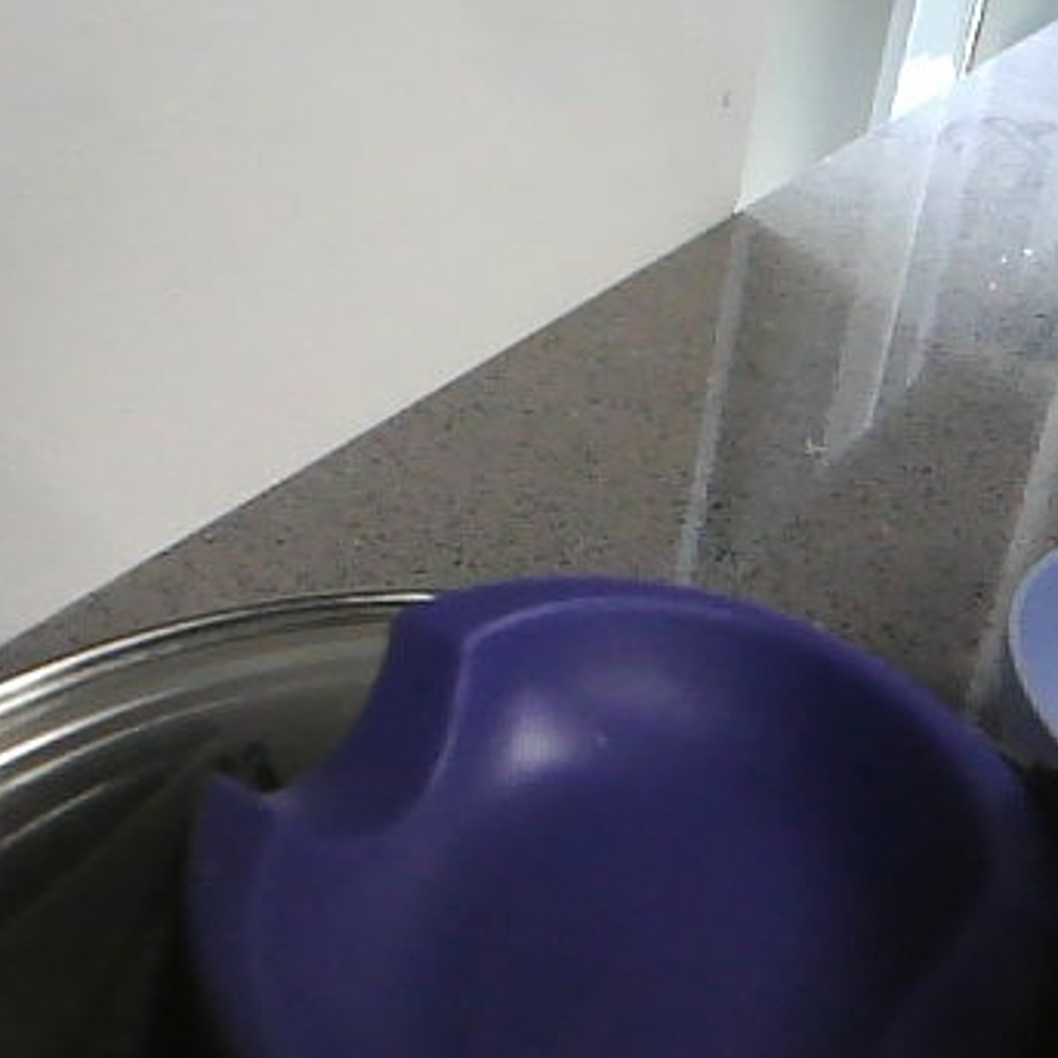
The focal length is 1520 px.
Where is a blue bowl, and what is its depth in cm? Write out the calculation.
Location: (646, 923)
Edge pixels: (192, 905), (1050, 905)
Span in the image = 1050 - 192 = 858 px
Actual span ≈ 5.3 cm
Distance = focal length · actual span / span in the image = 1520 · 5.3 / 858 = 9.4 cm
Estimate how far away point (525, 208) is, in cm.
56.7
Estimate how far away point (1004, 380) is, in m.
0.626
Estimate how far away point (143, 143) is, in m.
0.387
